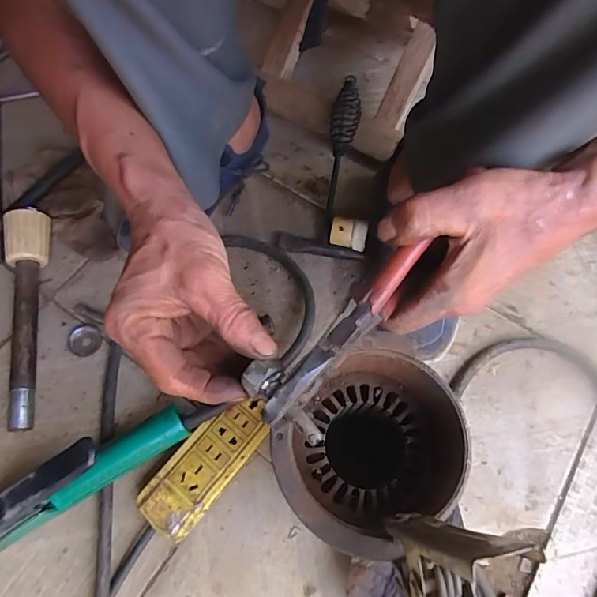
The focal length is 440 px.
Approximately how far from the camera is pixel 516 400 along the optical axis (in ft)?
1.68

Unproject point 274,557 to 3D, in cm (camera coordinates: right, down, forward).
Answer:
(-2.4, 25.5, 43.9)

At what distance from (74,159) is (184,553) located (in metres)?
0.52

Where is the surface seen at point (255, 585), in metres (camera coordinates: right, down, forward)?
(-0.042, 0.277, 0.429)

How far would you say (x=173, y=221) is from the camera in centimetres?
26.4

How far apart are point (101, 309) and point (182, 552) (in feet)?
0.94

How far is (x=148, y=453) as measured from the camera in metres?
0.44

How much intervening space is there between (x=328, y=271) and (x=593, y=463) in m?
0.37

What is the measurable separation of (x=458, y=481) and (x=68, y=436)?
0.40m

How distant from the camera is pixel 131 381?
50.5 centimetres

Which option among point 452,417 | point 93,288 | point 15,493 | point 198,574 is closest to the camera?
point 452,417

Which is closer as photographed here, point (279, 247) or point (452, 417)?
point (452, 417)

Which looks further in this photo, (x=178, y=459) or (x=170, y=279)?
(x=178, y=459)

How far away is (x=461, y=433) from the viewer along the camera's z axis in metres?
0.32

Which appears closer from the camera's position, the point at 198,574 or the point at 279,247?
the point at 198,574

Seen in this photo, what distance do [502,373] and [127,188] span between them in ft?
1.49

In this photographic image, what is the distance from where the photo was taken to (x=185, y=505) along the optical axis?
0.43m

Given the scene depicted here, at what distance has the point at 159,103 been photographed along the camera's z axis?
318mm

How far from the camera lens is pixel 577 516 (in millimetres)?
465

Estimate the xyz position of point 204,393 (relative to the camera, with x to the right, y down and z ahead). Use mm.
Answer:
(-54, 55, 255)

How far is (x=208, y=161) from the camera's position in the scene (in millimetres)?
412

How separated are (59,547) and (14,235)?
1.140 feet

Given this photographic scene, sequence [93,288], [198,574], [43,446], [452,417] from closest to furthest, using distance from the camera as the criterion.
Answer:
[452,417], [198,574], [43,446], [93,288]
